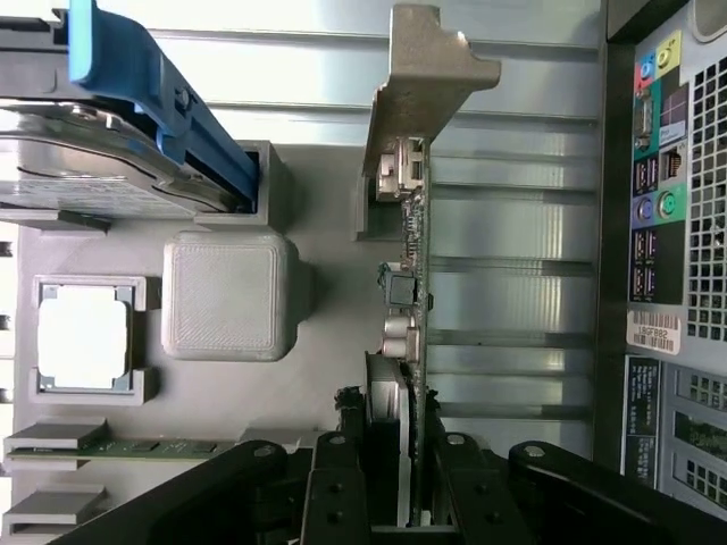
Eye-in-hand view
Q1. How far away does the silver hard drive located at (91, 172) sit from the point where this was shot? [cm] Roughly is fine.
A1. 13 cm

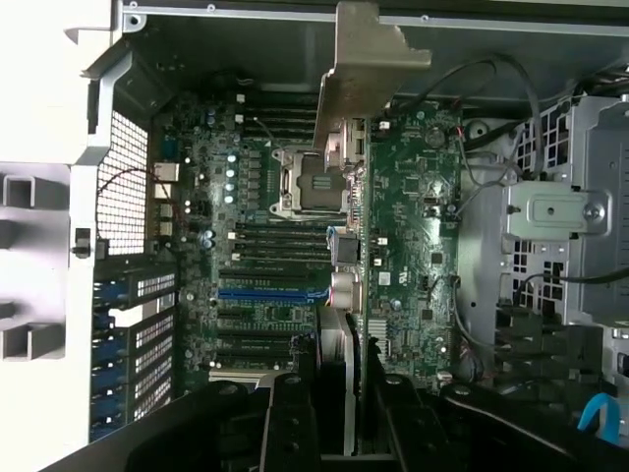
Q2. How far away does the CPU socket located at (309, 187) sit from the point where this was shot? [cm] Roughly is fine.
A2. 39 cm

